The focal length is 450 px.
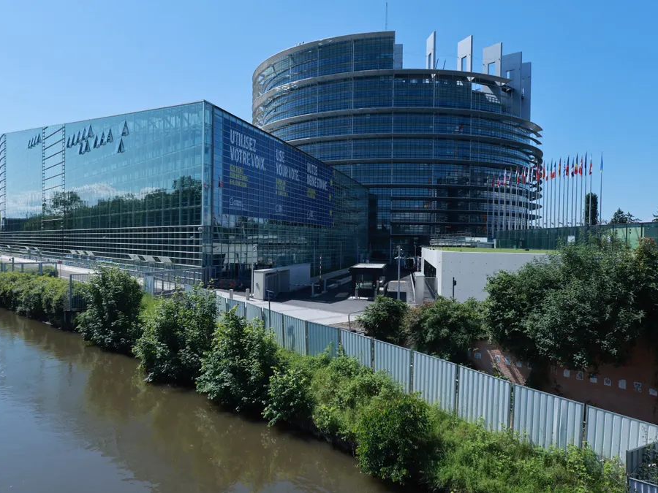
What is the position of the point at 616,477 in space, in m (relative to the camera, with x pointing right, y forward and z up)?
(5.67, 9.08, -4.56)

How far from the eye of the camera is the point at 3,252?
253 ft

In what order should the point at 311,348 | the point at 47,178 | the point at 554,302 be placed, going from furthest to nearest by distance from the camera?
the point at 47,178 → the point at 311,348 → the point at 554,302

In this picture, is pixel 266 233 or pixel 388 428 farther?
pixel 266 233

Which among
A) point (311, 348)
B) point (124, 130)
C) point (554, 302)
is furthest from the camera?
point (124, 130)

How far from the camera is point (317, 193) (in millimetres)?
60386

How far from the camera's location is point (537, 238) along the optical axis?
26.2m

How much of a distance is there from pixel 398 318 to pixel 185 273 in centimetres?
2002

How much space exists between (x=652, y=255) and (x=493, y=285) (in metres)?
4.35

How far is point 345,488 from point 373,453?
112 cm

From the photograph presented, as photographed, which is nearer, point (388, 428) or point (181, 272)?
point (388, 428)

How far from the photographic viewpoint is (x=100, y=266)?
25.0 metres

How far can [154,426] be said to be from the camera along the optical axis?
14882 mm

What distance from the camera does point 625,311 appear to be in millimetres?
12500

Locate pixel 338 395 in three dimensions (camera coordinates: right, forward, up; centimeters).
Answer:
(27, 1383, -456)

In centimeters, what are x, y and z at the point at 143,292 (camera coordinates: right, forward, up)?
(-1018, 2455, -253)

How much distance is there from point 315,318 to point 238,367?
9.31 meters

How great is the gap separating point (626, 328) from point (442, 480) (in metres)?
6.52

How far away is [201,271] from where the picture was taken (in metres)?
36.5

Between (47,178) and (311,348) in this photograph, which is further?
(47,178)

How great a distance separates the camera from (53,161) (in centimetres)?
5757

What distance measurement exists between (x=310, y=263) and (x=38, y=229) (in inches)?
1564

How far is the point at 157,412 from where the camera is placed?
16029mm
